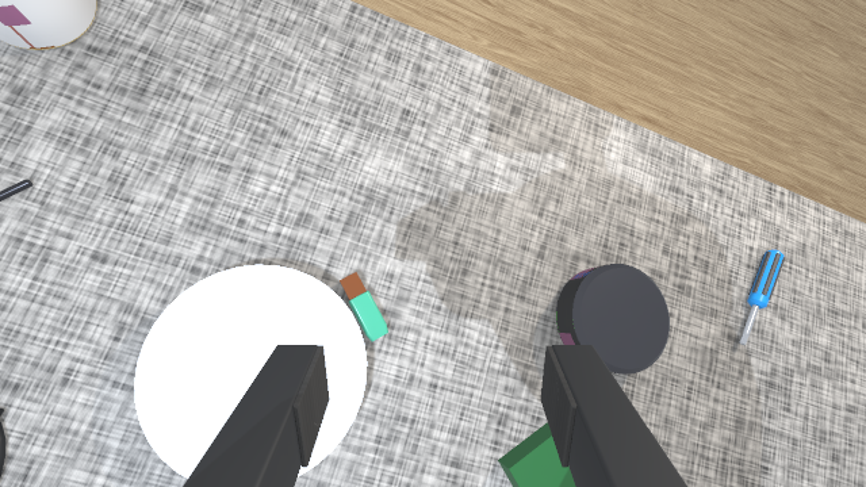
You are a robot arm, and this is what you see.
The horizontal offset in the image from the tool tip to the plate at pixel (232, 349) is 14 cm left.
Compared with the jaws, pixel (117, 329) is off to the left.
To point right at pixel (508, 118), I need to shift 7 cm right and 1 cm up.
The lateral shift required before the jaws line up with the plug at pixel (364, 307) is 5 cm left.
